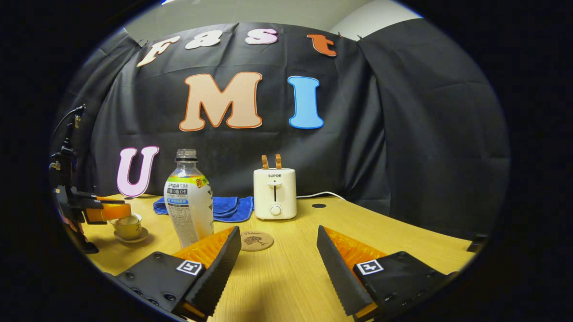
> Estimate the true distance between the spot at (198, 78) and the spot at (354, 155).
87.5 cm.
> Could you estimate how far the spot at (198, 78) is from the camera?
54.6 cm.
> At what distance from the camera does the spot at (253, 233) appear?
33.0 cm.
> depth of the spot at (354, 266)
6.8 cm.
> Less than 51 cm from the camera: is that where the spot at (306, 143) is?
No.
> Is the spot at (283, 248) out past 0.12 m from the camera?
Yes.
